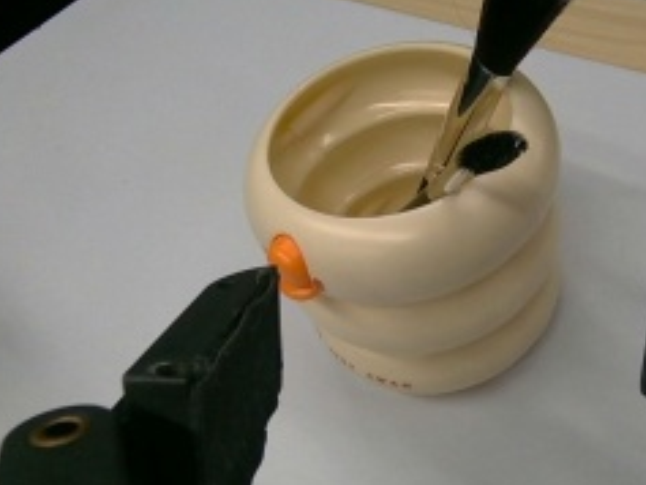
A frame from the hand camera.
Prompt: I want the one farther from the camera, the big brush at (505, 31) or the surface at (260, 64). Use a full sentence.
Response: In this photo, of the big brush at (505, 31) and the surface at (260, 64), the more distant one is the surface at (260, 64).

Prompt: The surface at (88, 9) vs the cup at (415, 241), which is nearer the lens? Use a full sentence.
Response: Checking the surface at (88, 9) against the cup at (415, 241), the one with less depth is the cup at (415, 241).

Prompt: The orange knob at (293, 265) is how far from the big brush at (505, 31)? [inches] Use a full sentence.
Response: The vector from the big brush at (505, 31) to the orange knob at (293, 265) has a length of 3 inches.

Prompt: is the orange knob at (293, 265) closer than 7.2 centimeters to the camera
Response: No

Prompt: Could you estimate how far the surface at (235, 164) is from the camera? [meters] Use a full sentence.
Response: In camera coordinates, the surface at (235, 164) has a depth of 0.35 meters.

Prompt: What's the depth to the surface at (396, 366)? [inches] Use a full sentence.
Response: The camera sees the surface at (396, 366) at a depth of 8 inches.

